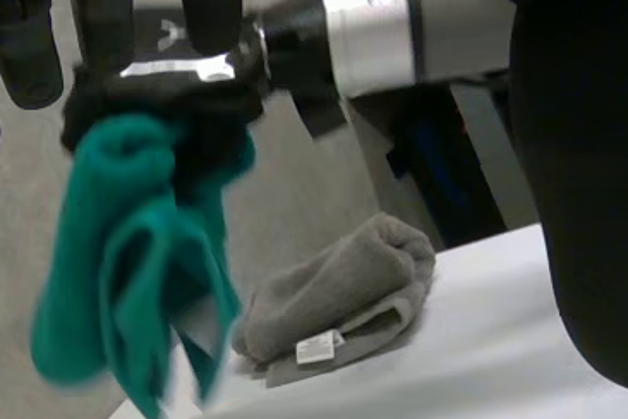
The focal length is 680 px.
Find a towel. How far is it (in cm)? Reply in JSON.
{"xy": [364, 287], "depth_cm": 63.7}
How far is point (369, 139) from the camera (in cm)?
181.3
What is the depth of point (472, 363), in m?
0.547
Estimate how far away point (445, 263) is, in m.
0.753
